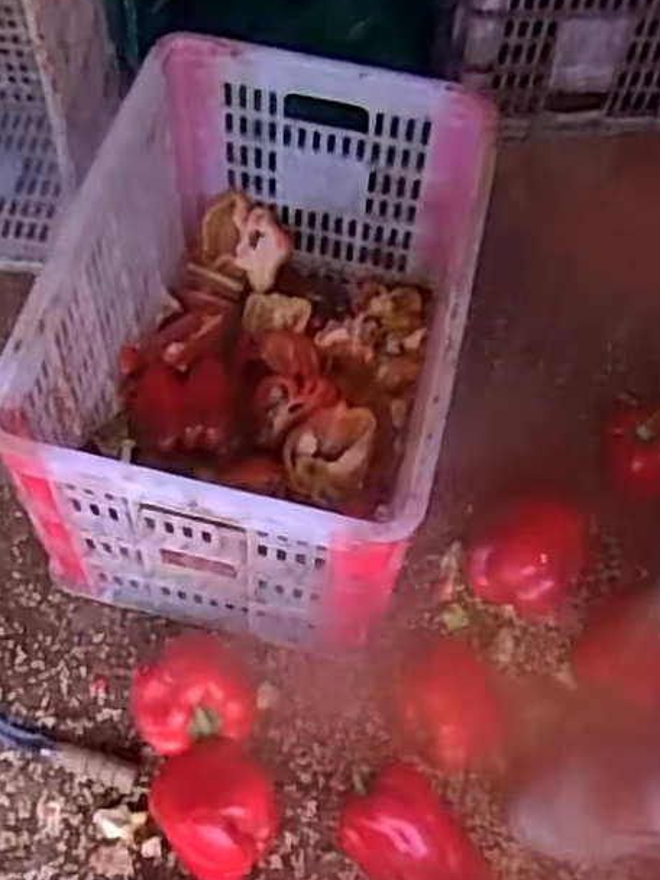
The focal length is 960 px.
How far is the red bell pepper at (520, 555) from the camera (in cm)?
96.1
